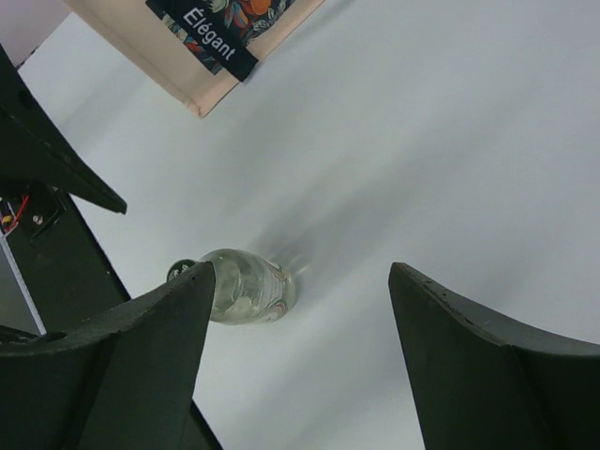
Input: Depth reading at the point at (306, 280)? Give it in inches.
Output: 15.8 inches.
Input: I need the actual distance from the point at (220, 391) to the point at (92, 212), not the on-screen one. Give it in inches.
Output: 12.4 inches.
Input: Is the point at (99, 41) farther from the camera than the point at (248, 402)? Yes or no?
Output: Yes.
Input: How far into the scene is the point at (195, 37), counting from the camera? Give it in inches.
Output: 16.4 inches.
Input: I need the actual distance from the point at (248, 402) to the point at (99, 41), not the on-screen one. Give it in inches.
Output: 24.0 inches.
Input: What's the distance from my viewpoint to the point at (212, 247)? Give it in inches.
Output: 17.6 inches.
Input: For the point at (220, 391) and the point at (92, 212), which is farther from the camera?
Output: The point at (92, 212).
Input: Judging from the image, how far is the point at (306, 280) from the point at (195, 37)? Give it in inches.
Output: 11.9 inches.
